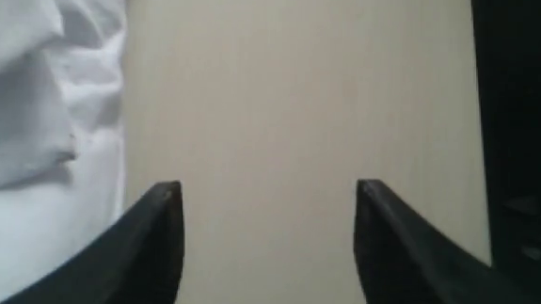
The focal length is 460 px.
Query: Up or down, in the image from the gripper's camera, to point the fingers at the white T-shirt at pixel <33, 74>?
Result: In this camera frame, the fingers aim at the white T-shirt at pixel <33, 74> once they move up.
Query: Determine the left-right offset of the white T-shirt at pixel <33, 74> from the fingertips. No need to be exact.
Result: The lateral shift required before the jaws line up with the white T-shirt at pixel <33, 74> is 0.08 m to the left.
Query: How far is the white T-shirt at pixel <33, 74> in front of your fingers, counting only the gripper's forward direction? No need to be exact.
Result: In the pointing direction, the distance still to close between the jaws and the white T-shirt at pixel <33, 74> is 0.06 m.
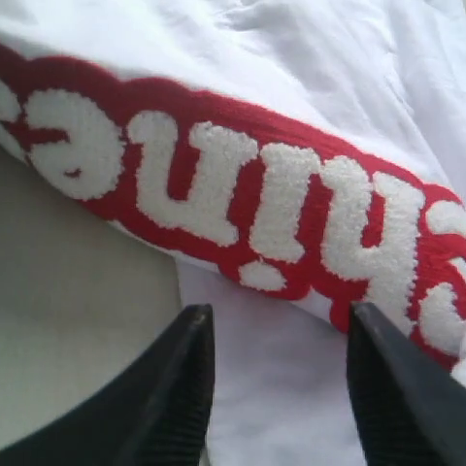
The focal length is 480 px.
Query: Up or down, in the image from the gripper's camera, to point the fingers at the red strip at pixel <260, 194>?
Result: In this camera frame, the fingers aim at the red strip at pixel <260, 194> once they move up.
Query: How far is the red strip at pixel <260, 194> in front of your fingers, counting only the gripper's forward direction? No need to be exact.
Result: In the pointing direction, the distance still to close between the jaws and the red strip at pixel <260, 194> is 0.07 m.
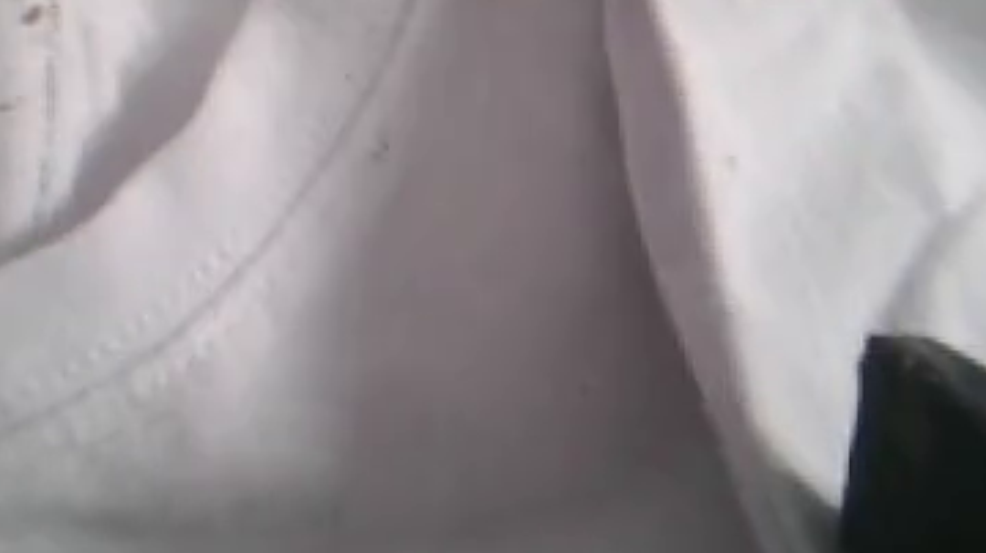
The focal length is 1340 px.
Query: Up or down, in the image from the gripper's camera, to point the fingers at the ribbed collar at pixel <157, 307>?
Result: In this camera frame, the fingers aim at the ribbed collar at pixel <157, 307> once they move up.
